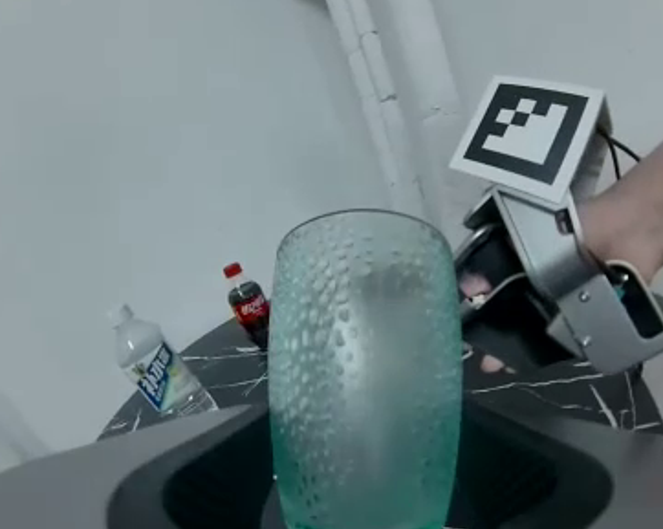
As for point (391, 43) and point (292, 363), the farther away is point (391, 43).
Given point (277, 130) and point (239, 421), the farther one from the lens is point (277, 130).
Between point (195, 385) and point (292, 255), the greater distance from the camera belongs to point (195, 385).
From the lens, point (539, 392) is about 21 cm away.
